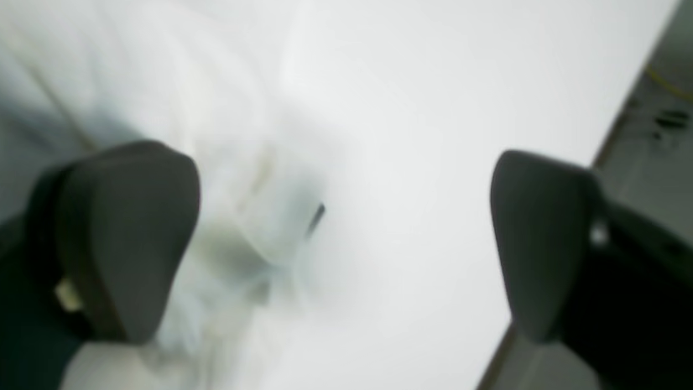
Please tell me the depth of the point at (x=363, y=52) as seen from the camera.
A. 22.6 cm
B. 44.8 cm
A
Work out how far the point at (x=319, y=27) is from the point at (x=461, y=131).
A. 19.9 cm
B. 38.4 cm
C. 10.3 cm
C
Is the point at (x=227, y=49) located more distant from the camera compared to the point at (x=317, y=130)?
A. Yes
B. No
B
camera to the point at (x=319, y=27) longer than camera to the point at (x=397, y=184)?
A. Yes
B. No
B
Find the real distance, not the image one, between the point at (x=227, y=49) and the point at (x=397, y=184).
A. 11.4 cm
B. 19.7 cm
A
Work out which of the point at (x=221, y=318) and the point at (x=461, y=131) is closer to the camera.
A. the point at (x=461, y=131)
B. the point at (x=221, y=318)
B
